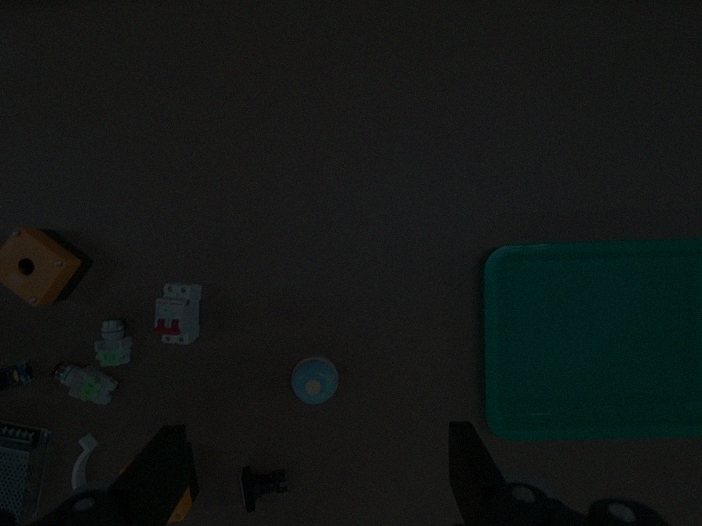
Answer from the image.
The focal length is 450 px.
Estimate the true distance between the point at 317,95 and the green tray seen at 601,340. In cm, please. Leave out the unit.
51.4

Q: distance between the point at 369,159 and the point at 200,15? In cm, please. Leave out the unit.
29.9

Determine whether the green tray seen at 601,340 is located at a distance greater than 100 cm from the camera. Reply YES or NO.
NO.

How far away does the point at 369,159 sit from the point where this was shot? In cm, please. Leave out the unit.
60.5

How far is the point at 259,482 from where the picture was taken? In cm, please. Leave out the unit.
60.3

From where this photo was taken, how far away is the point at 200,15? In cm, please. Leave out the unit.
59.9

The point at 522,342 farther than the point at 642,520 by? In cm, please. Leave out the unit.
52.2

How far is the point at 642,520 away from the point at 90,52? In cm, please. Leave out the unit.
74.0

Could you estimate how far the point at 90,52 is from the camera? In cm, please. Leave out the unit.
60.0

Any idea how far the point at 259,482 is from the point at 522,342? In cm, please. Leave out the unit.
41.1

